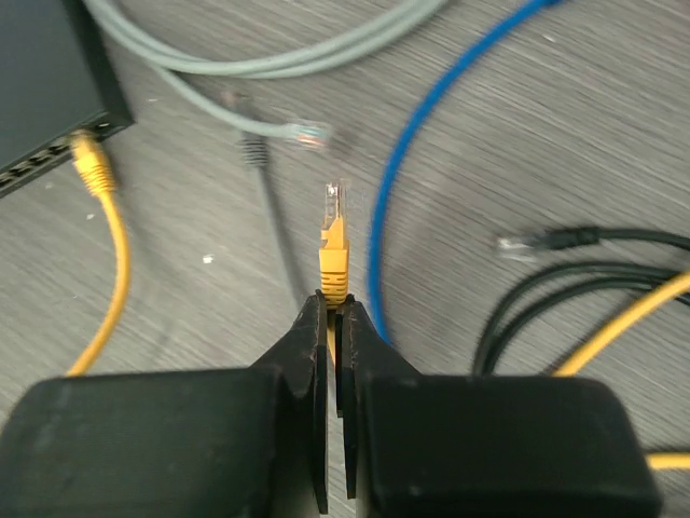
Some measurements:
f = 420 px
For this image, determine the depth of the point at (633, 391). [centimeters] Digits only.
19.5
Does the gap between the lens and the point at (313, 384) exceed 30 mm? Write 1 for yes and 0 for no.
1
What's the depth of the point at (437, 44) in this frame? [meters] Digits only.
0.208
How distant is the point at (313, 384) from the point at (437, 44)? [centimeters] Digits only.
19.1
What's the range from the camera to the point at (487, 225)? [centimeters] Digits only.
20.6
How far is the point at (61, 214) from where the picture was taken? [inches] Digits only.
9.9
